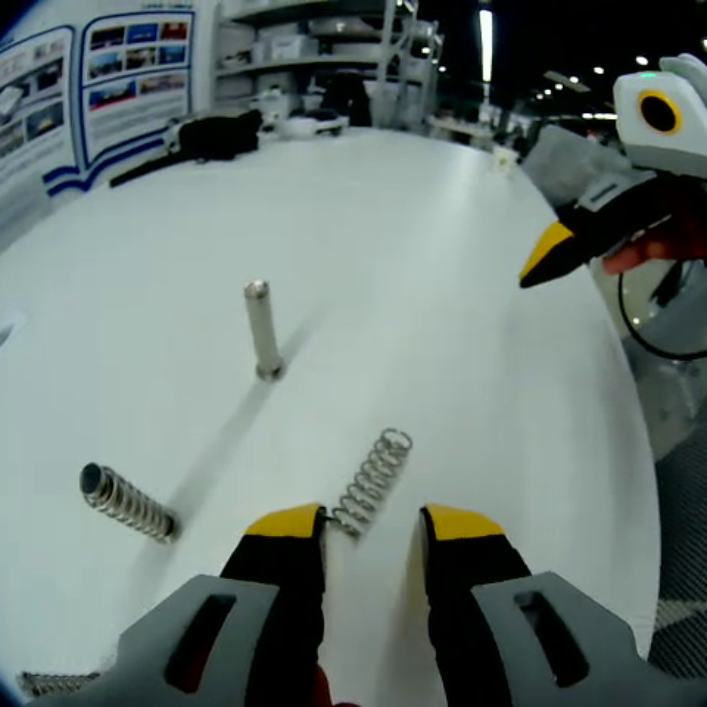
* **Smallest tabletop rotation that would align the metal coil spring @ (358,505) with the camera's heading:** 26 deg
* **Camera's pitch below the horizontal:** 46 deg
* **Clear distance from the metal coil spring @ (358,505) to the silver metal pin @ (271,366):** 65mm
